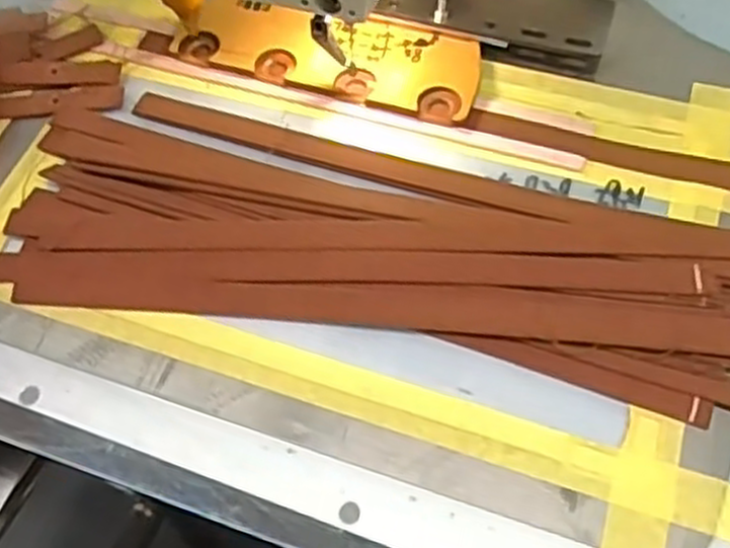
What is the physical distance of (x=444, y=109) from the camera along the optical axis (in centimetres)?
45.2

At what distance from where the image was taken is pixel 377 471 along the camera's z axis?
35.1 cm

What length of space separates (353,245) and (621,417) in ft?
0.48

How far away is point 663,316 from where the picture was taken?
370mm

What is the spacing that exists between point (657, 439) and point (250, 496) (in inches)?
6.99

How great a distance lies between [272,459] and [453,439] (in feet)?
0.26

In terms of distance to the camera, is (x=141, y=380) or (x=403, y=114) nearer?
(x=141, y=380)

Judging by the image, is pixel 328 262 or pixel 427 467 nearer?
pixel 427 467

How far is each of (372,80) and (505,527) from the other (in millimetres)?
254

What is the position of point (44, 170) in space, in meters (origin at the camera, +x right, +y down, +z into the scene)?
(-0.174, -0.056, 0.432)

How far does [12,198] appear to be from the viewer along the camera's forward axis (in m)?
0.43

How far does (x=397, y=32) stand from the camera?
0.48 metres

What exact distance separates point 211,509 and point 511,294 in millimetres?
165

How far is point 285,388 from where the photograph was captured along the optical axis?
37.1 centimetres

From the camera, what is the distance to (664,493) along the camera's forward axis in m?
0.34

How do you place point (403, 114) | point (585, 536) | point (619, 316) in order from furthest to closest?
1. point (403, 114)
2. point (619, 316)
3. point (585, 536)

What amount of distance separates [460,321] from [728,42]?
25.9cm

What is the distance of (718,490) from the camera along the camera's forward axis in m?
0.34

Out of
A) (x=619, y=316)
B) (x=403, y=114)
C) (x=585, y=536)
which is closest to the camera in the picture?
(x=585, y=536)

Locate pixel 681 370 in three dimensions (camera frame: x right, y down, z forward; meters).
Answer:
(0.140, 0.042, 0.362)

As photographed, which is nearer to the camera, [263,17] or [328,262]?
[328,262]

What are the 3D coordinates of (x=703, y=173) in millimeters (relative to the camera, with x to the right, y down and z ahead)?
(176, -52, 426)

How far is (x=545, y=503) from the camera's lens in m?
0.34
